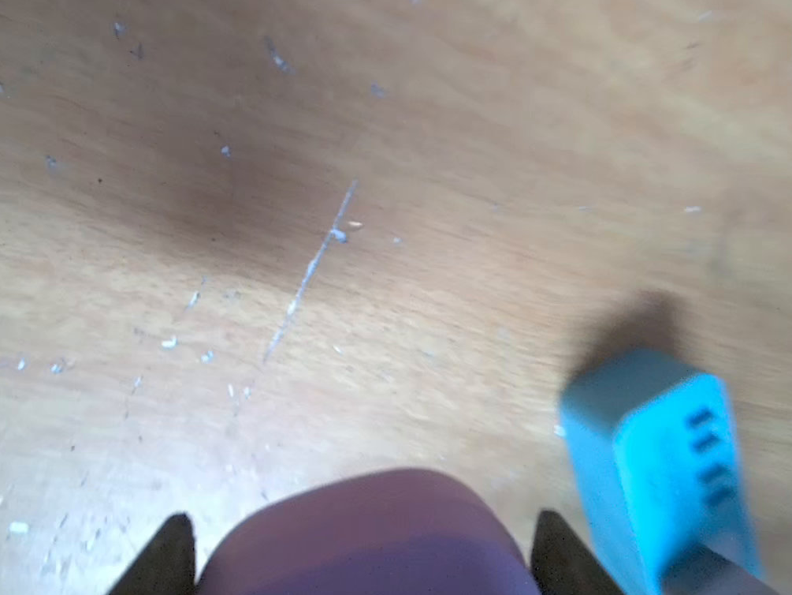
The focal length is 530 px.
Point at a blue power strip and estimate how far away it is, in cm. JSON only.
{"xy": [645, 417], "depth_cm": 18.2}
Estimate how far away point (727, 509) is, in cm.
19.6
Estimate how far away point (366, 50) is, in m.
0.174
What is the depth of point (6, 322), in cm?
14.9
